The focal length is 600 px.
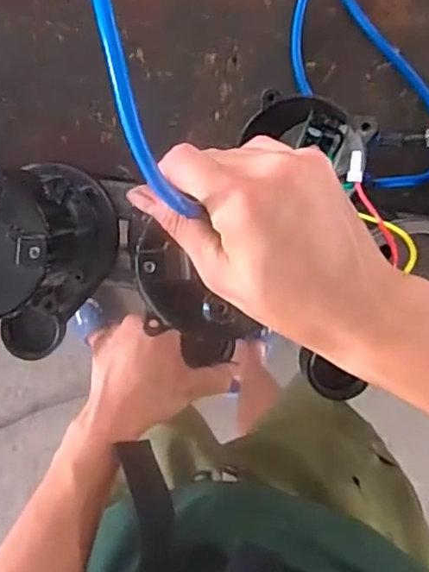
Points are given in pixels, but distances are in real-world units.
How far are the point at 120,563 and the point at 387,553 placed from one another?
0.669 feet

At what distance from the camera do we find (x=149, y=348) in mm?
497

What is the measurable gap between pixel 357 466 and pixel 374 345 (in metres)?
0.377

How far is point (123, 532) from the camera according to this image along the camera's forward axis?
0.503 meters

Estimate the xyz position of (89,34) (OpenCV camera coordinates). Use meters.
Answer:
(-0.117, -0.235, 0.521)

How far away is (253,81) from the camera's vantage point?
0.538 metres

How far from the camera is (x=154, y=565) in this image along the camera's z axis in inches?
17.72

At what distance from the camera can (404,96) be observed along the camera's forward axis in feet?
1.811

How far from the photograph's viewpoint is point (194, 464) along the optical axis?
1.902 ft

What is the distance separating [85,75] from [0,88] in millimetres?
83

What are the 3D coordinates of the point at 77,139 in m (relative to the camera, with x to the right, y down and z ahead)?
(-0.129, -0.138, 0.534)

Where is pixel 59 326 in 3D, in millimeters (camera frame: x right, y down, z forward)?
(-138, 34, 525)

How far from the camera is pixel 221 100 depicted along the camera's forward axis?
1.775 ft

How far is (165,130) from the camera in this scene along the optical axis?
542 mm

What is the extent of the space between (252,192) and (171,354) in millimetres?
269

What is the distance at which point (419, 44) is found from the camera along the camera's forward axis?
54.5 centimetres
